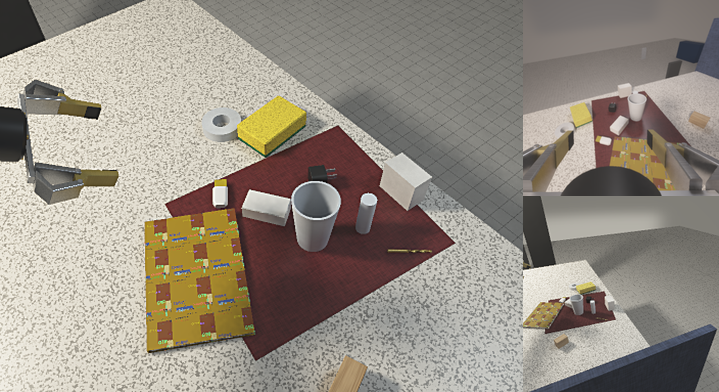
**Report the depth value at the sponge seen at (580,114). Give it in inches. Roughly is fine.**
18

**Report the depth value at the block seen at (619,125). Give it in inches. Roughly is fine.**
16

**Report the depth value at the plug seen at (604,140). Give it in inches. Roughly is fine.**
15

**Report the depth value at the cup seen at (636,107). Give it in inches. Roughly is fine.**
16

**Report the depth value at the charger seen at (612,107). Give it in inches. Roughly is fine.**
19

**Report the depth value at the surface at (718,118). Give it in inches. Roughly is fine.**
18

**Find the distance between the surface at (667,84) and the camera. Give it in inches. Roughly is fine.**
27

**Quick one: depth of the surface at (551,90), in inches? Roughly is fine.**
81

